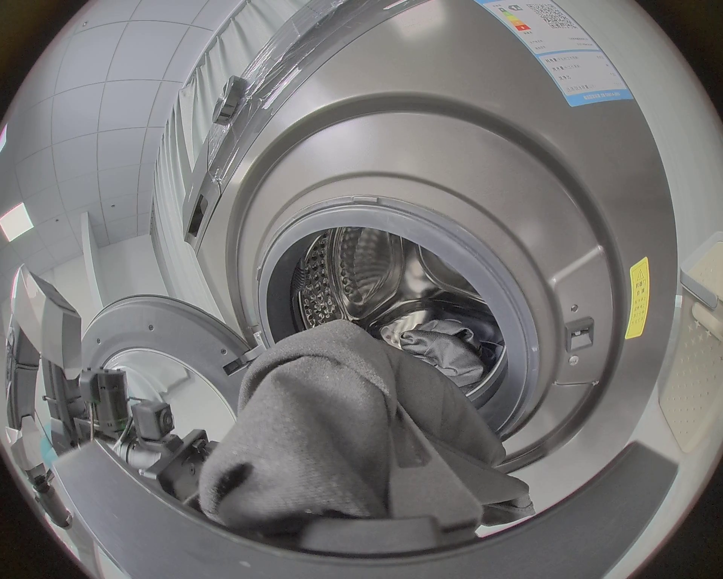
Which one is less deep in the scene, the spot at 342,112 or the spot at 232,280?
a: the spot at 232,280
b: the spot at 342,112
b
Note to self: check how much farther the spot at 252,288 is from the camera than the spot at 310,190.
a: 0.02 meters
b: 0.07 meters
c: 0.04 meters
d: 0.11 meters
d
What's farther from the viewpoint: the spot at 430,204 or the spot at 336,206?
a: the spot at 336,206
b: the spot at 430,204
a
